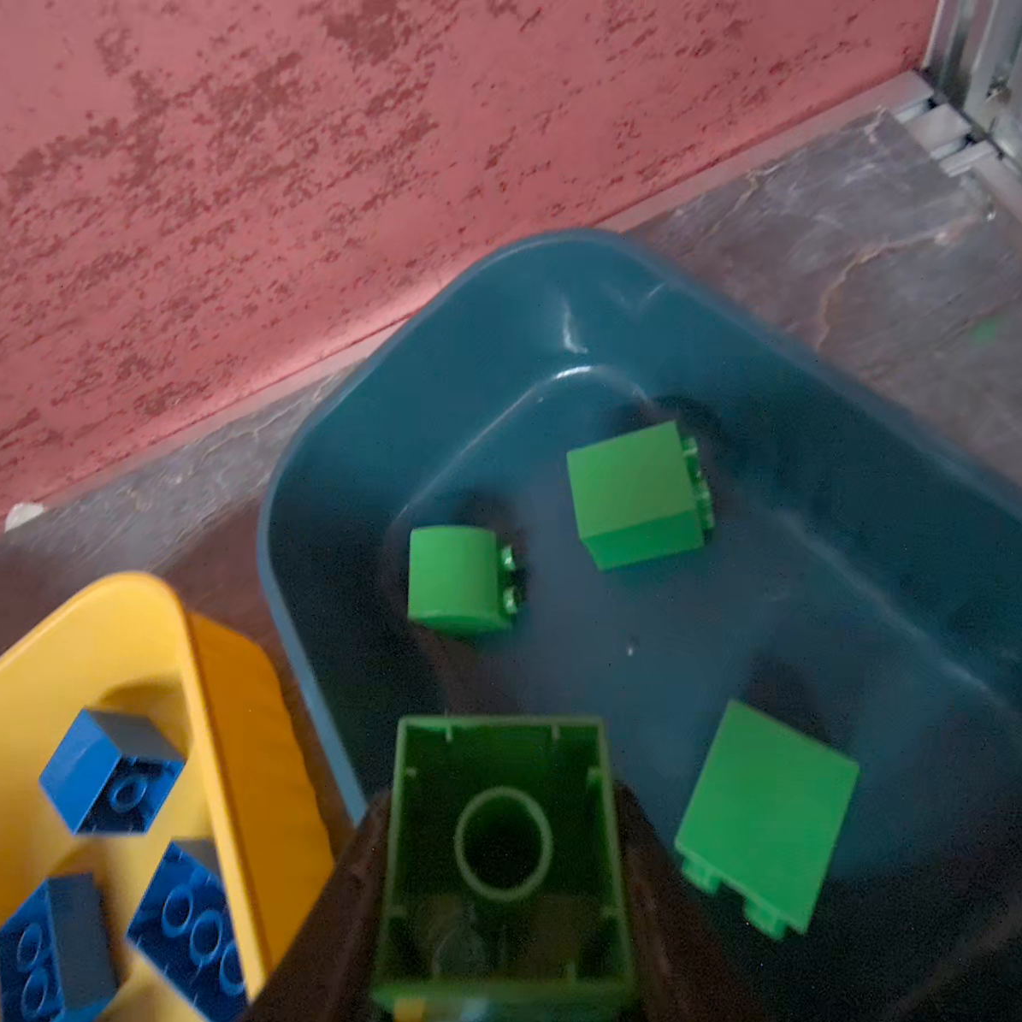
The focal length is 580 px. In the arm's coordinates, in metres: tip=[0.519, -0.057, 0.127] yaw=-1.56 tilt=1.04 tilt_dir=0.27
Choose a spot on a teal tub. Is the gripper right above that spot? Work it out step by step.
Teal tub: pixel (1014, 550)
Spot straight below the gripper: (621, 836)
Offset right in the picture: about 0.104 m
Offset up in the picture: about 0.049 m
Picture right, in the arm's axes = (cos(yaw), sin(yaw)) = (cos(-1.56), sin(-1.56)) = (0.011, -1.000)
Picture up, in the arm's axes = (-sin(yaw), cos(yaw)) = (1.000, 0.011)
Move = offset right * picture right + offset up * picture up = 0.104 * (0.011, -1.000) + 0.049 * (1.000, 0.011) = (0.050, -0.103) m
Goal = tip + move = (0.519, -0.057) + (0.050, -0.103) = (0.569, -0.160) m
Distance to move = sqrt(0.050^2 + (-0.103)^2) = 0.114 m
Lined up (within 0.02 m)? 0.114 >= 0.02, so no
